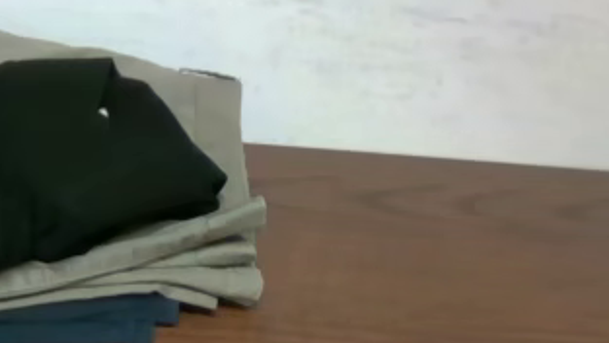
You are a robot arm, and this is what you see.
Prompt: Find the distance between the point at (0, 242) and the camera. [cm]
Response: 32.0 cm

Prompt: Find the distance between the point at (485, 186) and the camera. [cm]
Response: 61.5 cm

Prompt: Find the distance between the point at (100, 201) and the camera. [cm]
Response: 34.1 cm

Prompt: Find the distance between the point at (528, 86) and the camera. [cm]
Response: 63.4 cm

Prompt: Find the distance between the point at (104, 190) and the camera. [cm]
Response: 35.0 cm

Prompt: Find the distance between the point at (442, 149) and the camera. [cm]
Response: 65.2 cm

